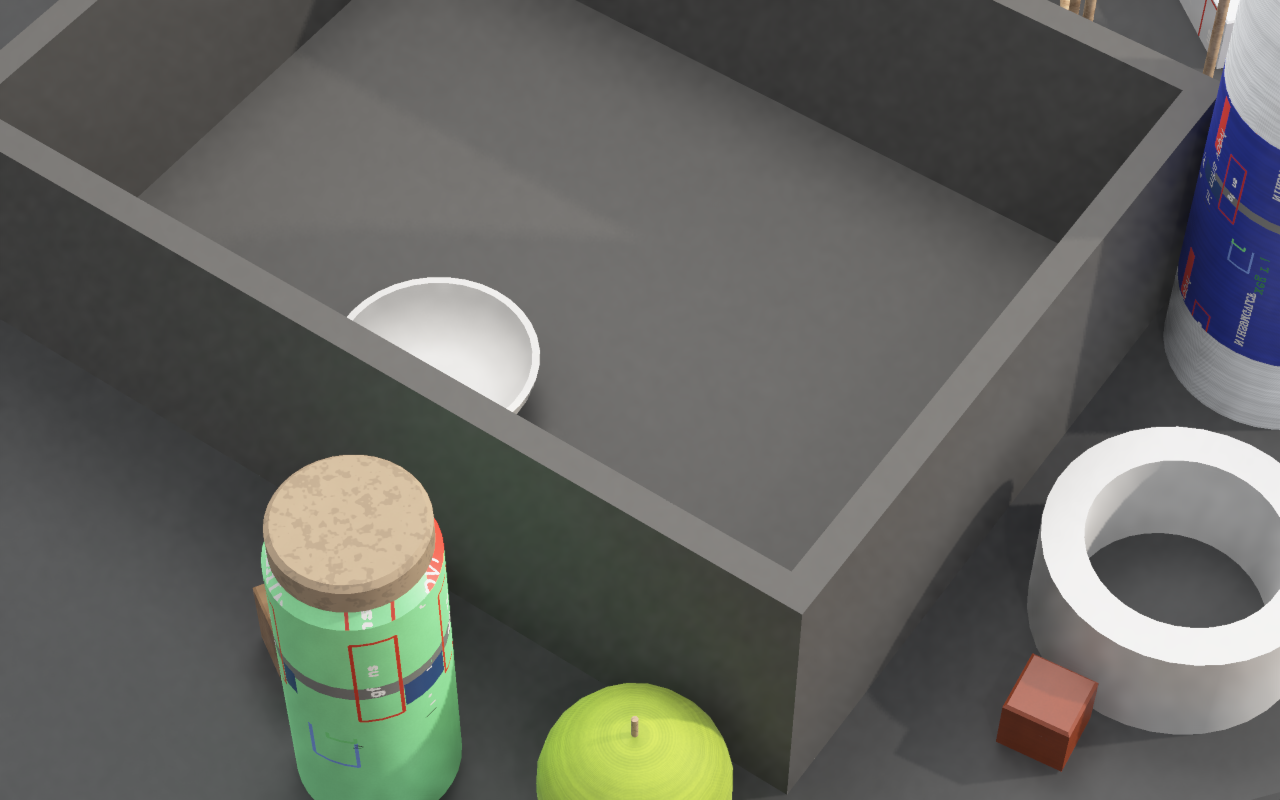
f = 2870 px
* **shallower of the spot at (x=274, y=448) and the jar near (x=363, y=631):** jar near (x=363, y=631)
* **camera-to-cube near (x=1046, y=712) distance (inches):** 41.2
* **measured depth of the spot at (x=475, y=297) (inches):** 45.9
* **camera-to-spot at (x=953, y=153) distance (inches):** 47.9
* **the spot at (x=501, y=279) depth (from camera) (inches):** 47.4
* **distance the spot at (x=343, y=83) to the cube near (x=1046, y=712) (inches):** 17.3
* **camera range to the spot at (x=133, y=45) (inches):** 46.2
